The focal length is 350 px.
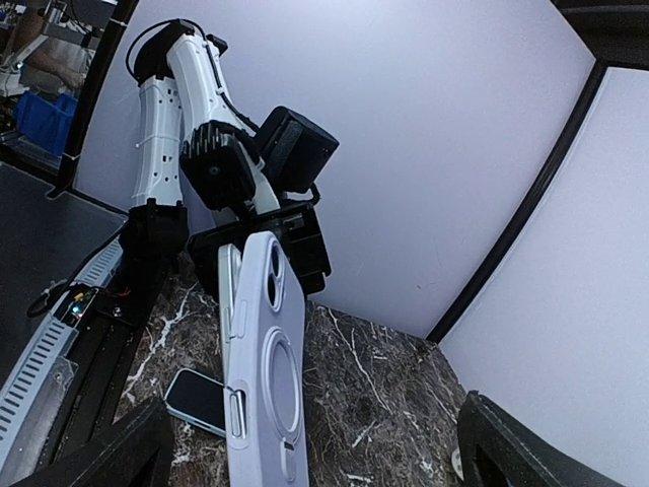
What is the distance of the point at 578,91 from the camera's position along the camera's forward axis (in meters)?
0.692

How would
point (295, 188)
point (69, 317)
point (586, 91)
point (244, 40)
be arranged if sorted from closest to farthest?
1. point (295, 188)
2. point (69, 317)
3. point (244, 40)
4. point (586, 91)

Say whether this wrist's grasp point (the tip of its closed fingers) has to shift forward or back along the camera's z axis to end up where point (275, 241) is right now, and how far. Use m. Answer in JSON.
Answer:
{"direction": "forward", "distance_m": 0.088}

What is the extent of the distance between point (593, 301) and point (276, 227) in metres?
0.691

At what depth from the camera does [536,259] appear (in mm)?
730

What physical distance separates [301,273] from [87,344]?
307 millimetres

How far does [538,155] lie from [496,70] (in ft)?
0.861

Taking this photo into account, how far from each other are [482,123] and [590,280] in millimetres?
427

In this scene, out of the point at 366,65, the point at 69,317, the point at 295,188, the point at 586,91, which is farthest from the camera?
the point at 586,91

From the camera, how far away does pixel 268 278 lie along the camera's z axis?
0.169m

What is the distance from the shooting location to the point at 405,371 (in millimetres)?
687

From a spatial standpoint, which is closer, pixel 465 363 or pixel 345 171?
pixel 345 171

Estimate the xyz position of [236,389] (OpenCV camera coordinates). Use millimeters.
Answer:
(-29, 54, 119)

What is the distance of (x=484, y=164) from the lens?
747 mm

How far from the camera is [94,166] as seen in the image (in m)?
0.610

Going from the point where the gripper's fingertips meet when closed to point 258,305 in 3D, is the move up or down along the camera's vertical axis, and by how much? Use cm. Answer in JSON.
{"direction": "up", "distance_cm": 2.6}

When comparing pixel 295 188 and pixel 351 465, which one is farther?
pixel 351 465

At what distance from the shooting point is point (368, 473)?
0.405 meters

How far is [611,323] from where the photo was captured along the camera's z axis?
1.618 ft

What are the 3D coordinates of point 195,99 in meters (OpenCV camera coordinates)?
(-0.141, -0.169, 0.368)

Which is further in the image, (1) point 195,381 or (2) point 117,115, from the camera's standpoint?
(2) point 117,115

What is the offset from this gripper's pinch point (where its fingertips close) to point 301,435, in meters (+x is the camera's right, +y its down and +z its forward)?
(-0.007, 0.045, 0.065)

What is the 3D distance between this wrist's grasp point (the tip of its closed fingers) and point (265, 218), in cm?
17.9

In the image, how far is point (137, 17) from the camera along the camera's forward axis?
49.9 centimetres

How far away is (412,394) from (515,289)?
378 millimetres

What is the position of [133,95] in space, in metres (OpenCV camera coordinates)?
(-0.350, -0.286, 0.566)

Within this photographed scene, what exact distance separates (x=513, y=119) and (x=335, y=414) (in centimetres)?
75.0
